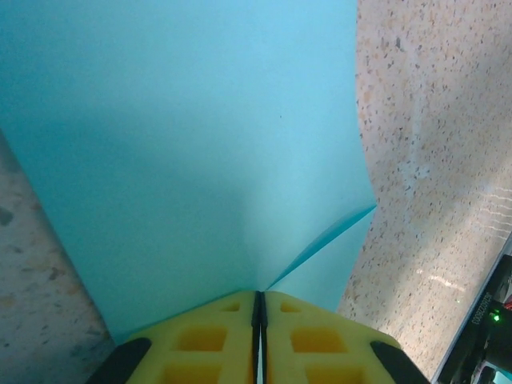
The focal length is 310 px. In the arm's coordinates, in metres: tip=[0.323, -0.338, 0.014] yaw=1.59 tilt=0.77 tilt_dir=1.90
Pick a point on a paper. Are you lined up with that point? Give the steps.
Paper: pixel (182, 132)
Spot straight below the gripper: (252, 300)
Gap right in the picture ≈ -0.020 m
Gap up in the picture ≈ 0.052 m
Picture right, in the arm's axes = (cos(yaw), sin(yaw)) = (cos(1.59), sin(1.59)) = (-0.019, 1.000)
Picture up, in the arm's axes = (-sin(yaw), cos(yaw)) = (-1.000, -0.019)
Move = gap right · picture right + gap up · picture up = -0.020 · (-0.019, 1.000) + 0.052 · (-1.000, -0.019) = (-0.052, -0.021) m
Target = tip + move = (0.323, -0.338) + (-0.052, -0.021) = (0.271, -0.359) m
Distance to move = √((-0.052)² + (-0.021)²) = 0.056 m
Lined up (within 0.02 m)? 0.056 ≥ 0.02, so no
